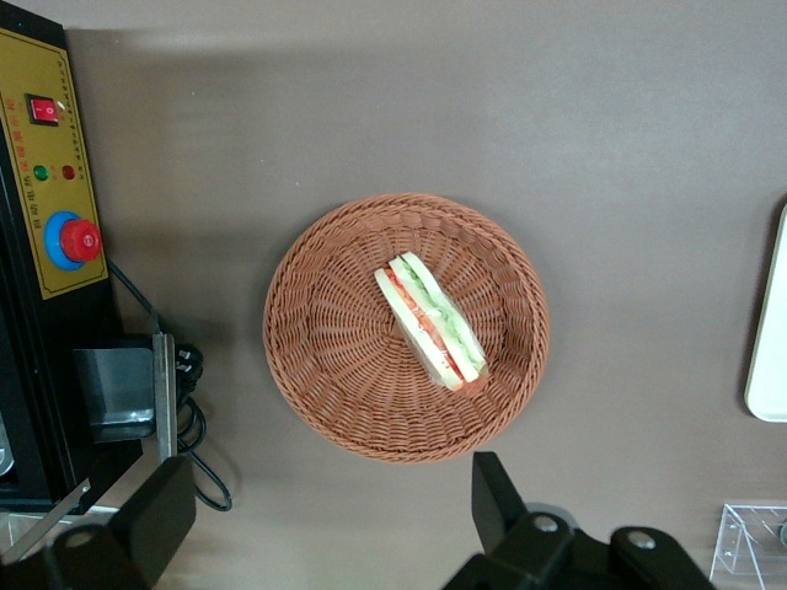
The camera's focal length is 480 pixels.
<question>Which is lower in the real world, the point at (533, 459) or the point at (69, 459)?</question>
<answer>The point at (533, 459)</answer>
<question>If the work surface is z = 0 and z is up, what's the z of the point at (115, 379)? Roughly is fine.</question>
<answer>7 centimeters</answer>
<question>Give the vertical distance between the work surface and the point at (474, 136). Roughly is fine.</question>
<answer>0 centimeters</answer>
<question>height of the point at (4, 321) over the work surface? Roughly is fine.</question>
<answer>15 centimeters</answer>
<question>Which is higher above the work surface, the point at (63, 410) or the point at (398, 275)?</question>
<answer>The point at (63, 410)</answer>
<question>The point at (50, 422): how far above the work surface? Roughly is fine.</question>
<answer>13 centimeters</answer>
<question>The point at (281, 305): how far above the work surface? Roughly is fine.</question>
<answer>5 centimeters</answer>
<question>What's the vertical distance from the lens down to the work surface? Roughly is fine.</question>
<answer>51 centimeters</answer>
